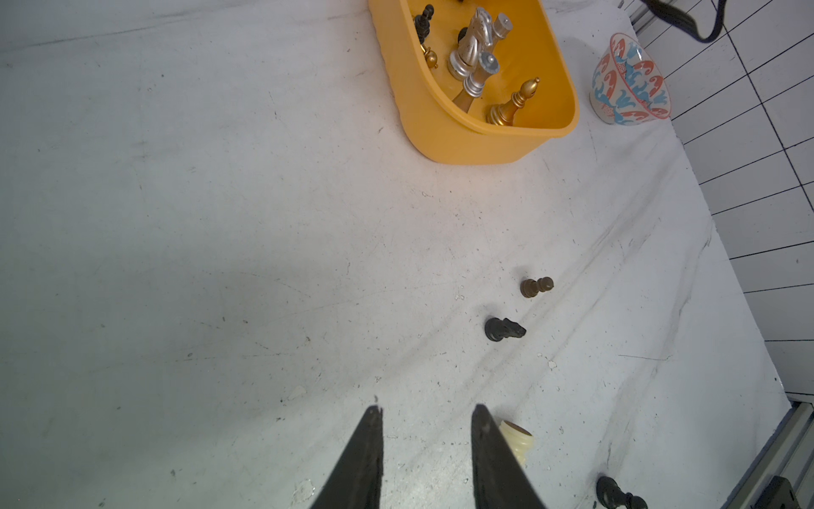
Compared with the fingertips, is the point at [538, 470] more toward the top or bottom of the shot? Bottom
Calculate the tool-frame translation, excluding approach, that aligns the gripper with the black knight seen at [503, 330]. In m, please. Right 0.062 metres, then down 0.057 metres
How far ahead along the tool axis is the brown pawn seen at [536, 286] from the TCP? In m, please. Roughly 0.148 metres
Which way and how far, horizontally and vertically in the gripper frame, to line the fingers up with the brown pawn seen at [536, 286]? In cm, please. Right 10.0 centimetres, then down 4.6 centimetres
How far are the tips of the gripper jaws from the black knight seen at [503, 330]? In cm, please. Roughly 13.6 centimetres
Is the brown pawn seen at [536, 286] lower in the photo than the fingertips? No
